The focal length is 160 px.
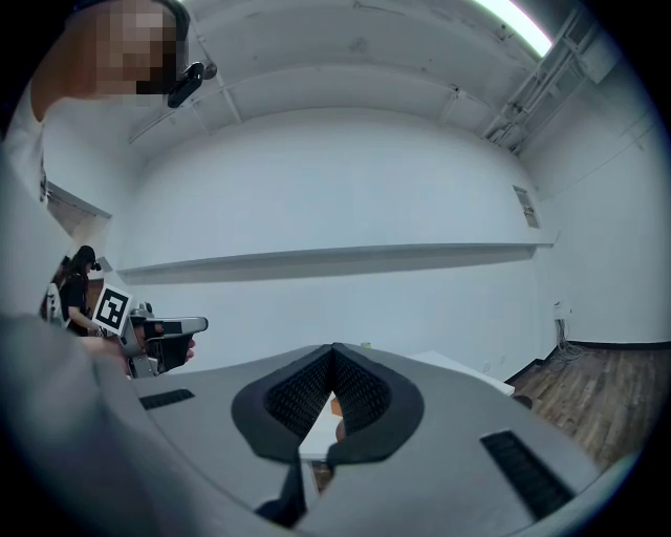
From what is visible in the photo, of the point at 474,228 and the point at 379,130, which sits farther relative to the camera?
the point at 379,130

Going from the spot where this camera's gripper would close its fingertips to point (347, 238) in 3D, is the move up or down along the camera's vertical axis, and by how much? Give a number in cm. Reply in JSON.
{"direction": "up", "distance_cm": 22.2}

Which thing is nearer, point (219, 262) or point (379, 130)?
point (219, 262)

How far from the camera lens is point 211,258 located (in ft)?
3.129

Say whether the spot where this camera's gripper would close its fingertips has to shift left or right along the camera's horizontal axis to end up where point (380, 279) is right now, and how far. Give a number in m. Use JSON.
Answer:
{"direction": "right", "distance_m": 0.326}

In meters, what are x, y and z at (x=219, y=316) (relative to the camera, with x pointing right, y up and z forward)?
(-0.867, -0.382, 1.011)

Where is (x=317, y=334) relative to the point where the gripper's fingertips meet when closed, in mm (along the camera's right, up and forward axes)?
(-110, -406, 900)

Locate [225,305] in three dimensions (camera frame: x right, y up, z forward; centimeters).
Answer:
(-81.1, -30.0, 102.8)

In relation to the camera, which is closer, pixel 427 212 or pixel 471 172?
pixel 427 212

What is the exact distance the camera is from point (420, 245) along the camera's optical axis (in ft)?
3.381

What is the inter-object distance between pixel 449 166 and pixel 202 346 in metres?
2.635

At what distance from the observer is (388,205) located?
103.1cm

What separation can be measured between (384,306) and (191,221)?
5.380 feet

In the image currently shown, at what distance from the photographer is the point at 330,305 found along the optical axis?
3.434 ft

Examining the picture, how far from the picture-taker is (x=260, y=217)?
1.004m

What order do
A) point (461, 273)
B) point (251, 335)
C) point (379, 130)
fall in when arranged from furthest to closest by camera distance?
point (379, 130), point (461, 273), point (251, 335)

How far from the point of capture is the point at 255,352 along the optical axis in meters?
0.970

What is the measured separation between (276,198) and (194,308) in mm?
1095

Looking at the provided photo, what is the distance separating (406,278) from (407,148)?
1.162 meters

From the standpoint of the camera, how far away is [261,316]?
1.023 metres

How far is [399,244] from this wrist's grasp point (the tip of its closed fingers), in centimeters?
98.8

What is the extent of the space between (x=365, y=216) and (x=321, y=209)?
29.6cm

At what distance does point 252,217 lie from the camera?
100.4 centimetres

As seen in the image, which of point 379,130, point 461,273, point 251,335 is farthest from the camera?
point 379,130

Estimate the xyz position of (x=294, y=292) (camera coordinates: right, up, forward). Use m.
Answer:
(-0.279, -0.182, 1.061)

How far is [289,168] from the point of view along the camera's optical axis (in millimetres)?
1090

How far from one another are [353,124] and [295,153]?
679mm
